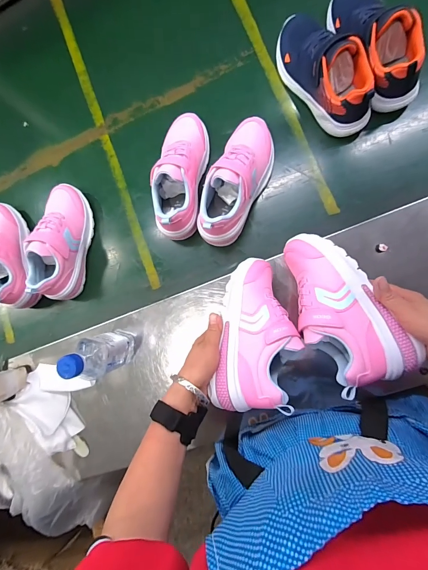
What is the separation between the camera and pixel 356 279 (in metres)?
0.384

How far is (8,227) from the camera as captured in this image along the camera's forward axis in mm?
579

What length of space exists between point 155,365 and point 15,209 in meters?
0.444

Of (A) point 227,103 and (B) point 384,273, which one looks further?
(A) point 227,103

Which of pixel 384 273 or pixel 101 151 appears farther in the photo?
pixel 101 151

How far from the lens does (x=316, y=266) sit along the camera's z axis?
1.340ft

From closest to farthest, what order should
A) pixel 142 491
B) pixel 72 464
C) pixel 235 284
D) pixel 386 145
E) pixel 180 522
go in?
pixel 142 491, pixel 235 284, pixel 180 522, pixel 386 145, pixel 72 464

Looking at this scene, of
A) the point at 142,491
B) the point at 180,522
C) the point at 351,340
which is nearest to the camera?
the point at 142,491

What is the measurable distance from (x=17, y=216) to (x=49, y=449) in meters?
0.468

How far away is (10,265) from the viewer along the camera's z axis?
550mm

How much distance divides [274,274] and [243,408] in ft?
0.761

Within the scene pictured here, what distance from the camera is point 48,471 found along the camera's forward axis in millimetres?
538

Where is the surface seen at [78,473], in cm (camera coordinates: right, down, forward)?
(-26.7, 37.0, 57.7)

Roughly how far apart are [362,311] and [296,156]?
0.321 meters

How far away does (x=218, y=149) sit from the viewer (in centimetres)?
56.0

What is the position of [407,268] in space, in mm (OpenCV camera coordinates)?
(302, -27, 478)

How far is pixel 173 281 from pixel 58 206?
0.266 metres

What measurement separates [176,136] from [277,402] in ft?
1.508

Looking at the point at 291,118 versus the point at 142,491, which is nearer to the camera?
the point at 142,491

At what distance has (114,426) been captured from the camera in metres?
0.557

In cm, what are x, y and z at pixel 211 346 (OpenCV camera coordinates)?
(-0.5, 7.9, 38.6)

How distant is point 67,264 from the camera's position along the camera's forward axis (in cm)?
54.5

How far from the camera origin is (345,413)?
1.358 ft
